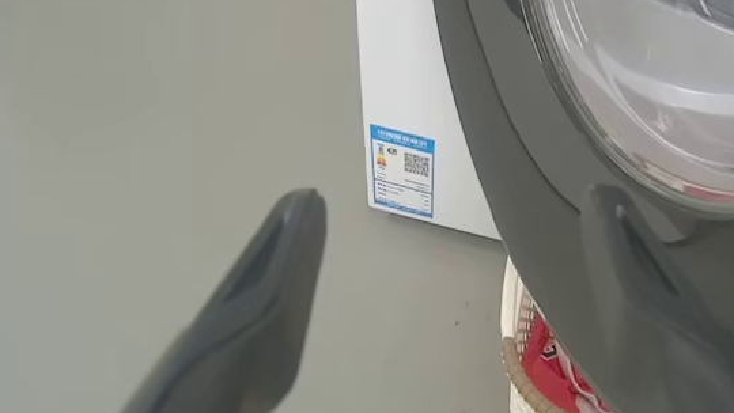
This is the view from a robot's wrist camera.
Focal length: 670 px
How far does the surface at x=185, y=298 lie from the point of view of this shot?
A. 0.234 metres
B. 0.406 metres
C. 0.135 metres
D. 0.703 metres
D
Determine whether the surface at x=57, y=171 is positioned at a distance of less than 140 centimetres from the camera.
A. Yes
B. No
A
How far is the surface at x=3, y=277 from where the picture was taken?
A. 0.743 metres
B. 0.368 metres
A
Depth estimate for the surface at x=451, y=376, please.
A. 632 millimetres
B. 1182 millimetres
A
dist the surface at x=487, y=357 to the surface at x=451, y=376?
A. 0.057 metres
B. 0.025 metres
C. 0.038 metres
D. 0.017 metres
C
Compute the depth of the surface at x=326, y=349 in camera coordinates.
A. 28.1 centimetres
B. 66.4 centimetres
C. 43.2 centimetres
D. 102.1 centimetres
B
